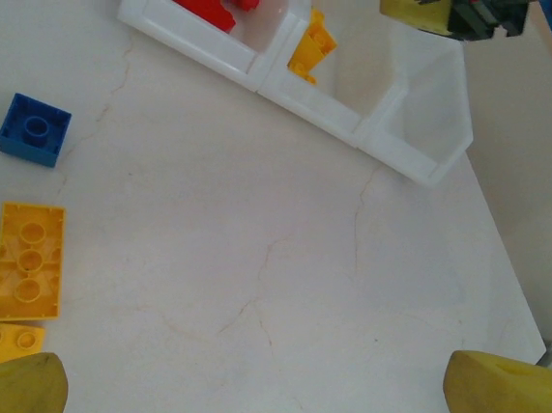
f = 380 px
### I need the small yellow lego at x=317, y=42 at the blue lego at x=31, y=135. Do I move it left or right in the picture?
A) left B) right
A)

### On the screen, to get to the small yellow lego at x=317, y=42, which vertical direction does the blue lego at x=31, y=135 need to take?
A) down B) up
B)

### Moving the blue lego at x=31, y=135 so it sits at the small yellow lego at x=317, y=42: farther from the camera, or closer to the camera?
A) closer B) farther
B)

